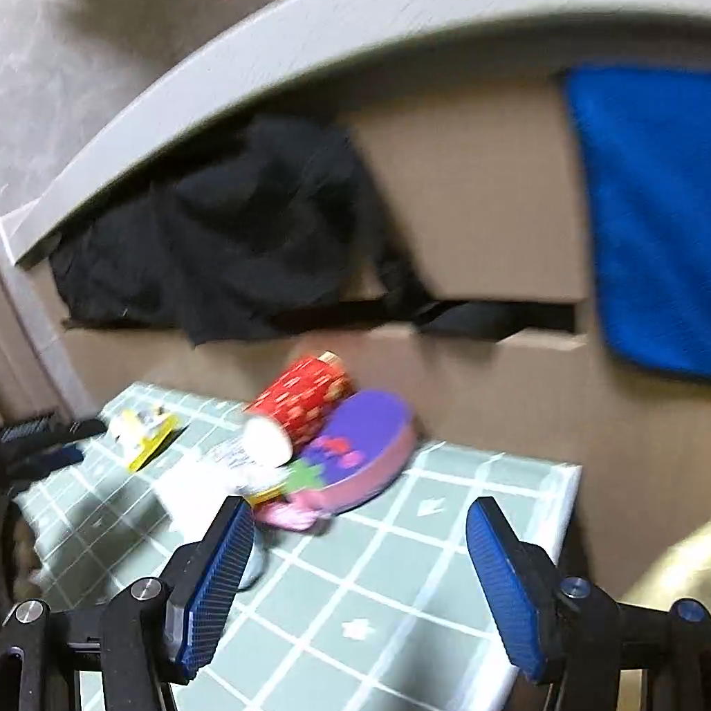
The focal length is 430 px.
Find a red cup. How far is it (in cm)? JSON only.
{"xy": [293, 408], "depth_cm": 31.6}
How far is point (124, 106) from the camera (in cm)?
74.7
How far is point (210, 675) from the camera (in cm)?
20.7
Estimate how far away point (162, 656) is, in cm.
6.1
